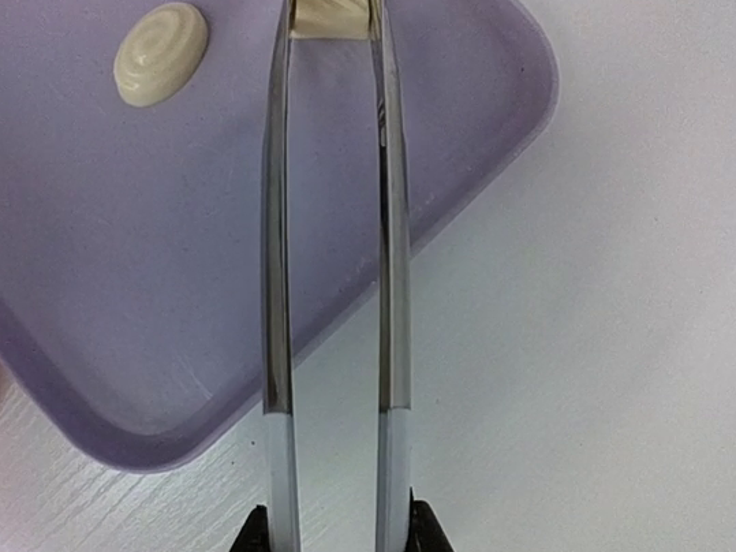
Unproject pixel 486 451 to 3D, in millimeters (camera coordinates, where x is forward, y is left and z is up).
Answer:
(166, -46, -66)

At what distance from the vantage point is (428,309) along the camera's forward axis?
0.524 ft

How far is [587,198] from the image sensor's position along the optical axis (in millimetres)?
169

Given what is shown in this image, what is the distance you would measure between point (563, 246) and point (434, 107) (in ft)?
0.23

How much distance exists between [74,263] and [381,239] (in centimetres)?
10.5

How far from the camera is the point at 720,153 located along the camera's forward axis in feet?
0.60

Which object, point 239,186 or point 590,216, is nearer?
point 239,186

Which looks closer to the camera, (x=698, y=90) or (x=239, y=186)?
(x=239, y=186)

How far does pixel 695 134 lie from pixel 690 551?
0.22 metres

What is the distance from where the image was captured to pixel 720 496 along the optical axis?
195mm

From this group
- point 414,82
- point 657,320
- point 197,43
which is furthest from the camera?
point 657,320

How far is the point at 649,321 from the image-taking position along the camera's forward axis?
0.18 m

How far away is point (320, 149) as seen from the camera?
0.492 feet

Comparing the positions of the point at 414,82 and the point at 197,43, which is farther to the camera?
the point at 414,82

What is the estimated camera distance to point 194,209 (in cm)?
14.4

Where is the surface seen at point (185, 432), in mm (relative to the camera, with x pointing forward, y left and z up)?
(145, 62, -53)

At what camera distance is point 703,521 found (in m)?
0.19

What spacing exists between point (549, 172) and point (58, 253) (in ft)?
0.59

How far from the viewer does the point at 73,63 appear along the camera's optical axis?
0.440ft

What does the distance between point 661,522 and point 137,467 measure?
242 millimetres

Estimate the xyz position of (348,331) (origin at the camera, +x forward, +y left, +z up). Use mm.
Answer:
(155, 6, -18)

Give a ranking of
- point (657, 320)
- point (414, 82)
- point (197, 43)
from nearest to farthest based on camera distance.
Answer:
point (197, 43)
point (414, 82)
point (657, 320)

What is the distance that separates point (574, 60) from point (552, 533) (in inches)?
7.86
